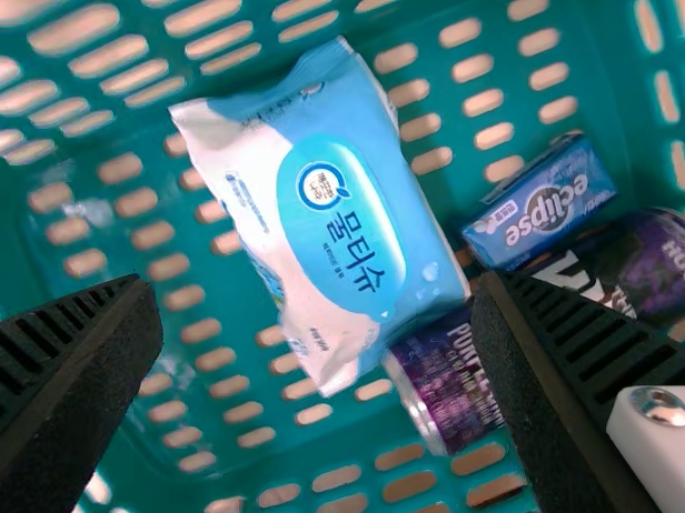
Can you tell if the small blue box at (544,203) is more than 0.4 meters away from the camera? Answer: no
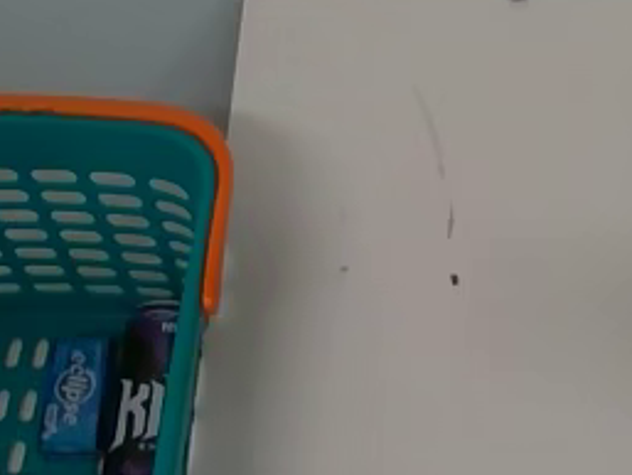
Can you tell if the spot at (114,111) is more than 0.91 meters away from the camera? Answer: no
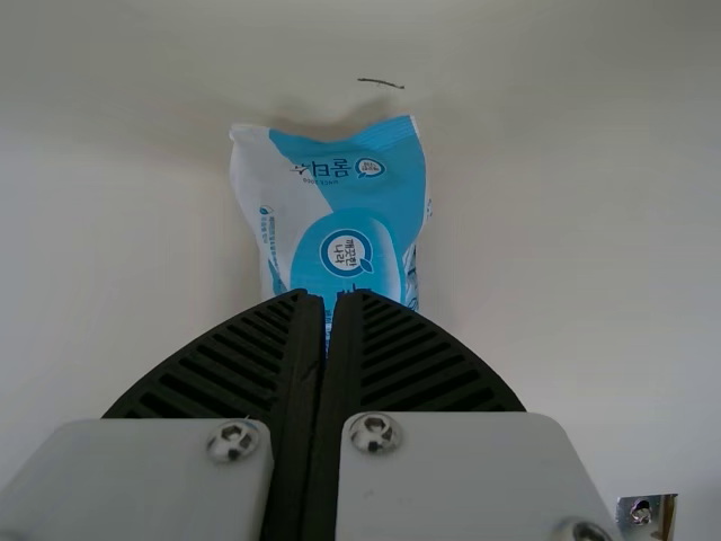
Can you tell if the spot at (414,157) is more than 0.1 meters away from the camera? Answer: yes
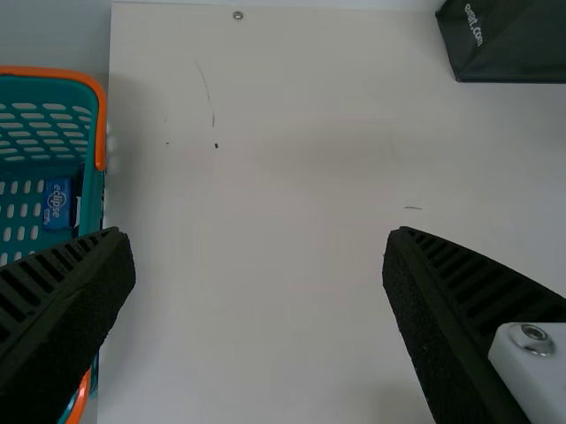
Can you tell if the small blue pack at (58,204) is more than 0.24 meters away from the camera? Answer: yes
